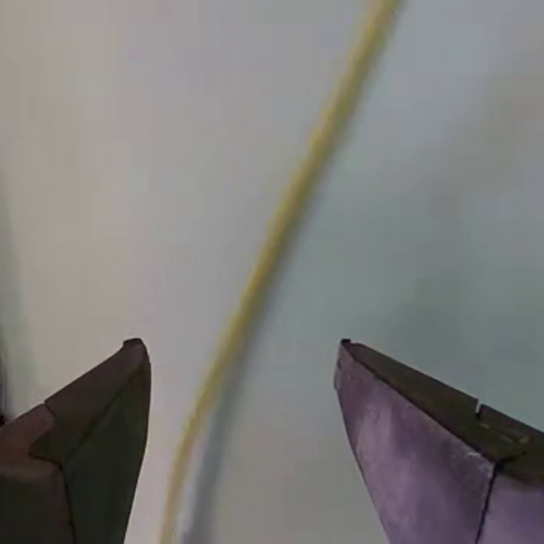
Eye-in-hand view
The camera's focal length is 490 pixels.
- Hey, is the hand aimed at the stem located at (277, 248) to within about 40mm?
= yep
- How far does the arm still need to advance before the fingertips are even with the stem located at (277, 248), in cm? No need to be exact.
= 2
